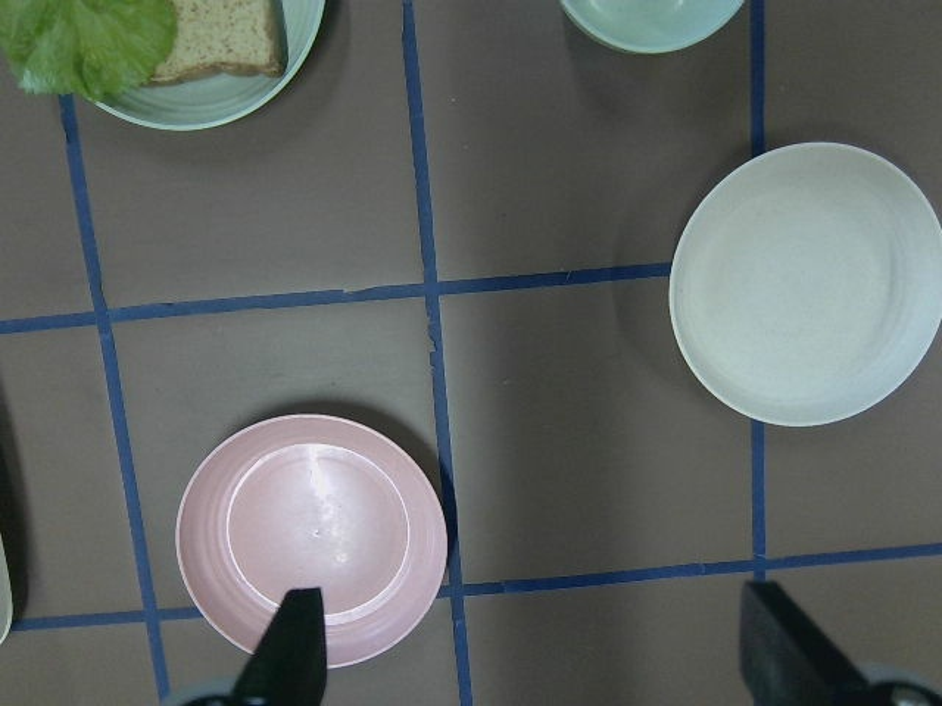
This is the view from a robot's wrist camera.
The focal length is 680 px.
Input: Sideways move to line up with the cream plate located at column 808, row 284, please. Reply in plain English.
Output: 23.4cm right or so.
Input: Find the gripper-frame vertical offset from the pointing axis to the cream plate located at column 808, row 284. Reply in plain English.
Output: Offset is 7.3cm up.
Input: From the tips of the fingers, how far is it to the pink plate located at column 312, row 540? Reply in plain English.
Output: It's 41.0cm.
